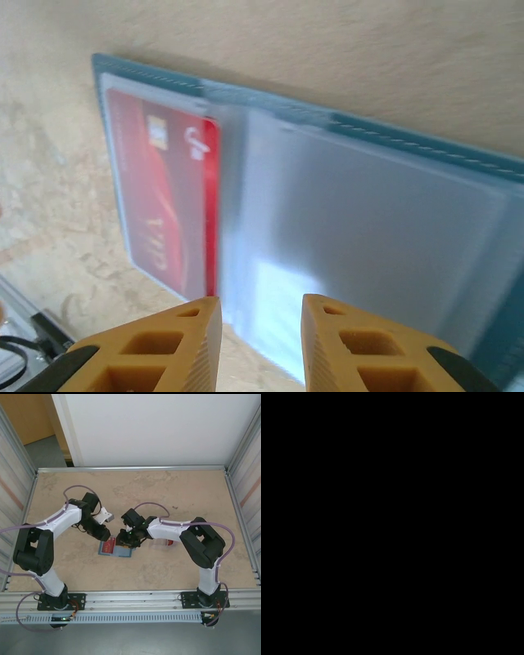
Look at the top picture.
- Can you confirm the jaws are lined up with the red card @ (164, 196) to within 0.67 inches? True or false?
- false
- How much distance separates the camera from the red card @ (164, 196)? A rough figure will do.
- 5 inches
